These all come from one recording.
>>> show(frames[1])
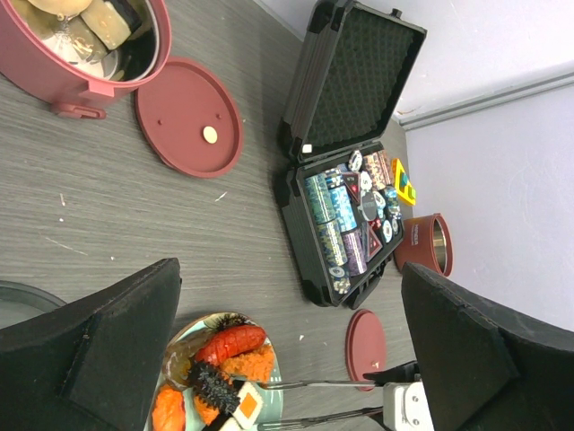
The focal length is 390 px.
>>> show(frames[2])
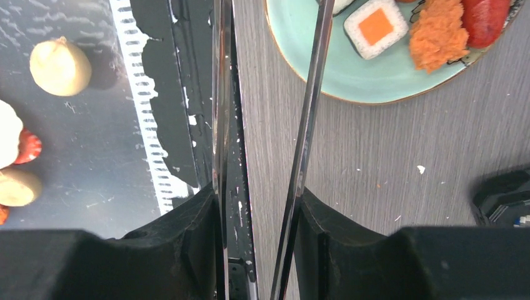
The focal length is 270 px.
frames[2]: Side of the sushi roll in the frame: right.
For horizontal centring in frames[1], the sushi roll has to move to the right.
